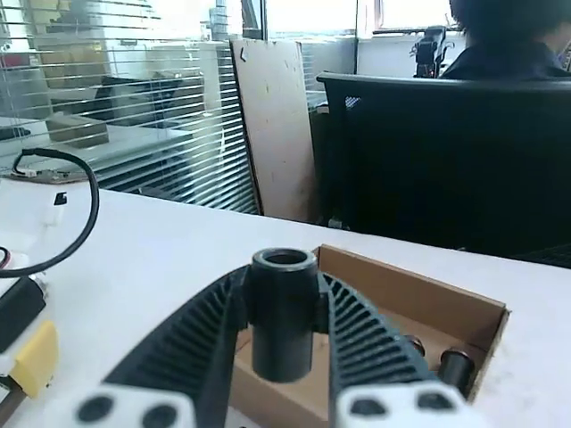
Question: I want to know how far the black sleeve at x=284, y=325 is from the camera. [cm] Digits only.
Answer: 12.2

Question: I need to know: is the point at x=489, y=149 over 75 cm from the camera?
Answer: no

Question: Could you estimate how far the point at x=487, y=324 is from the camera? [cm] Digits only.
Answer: 32.2

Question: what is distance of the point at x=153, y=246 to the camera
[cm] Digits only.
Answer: 50.3

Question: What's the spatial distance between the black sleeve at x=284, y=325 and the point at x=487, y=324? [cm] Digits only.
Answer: 26.1

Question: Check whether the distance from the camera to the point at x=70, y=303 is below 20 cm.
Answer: no

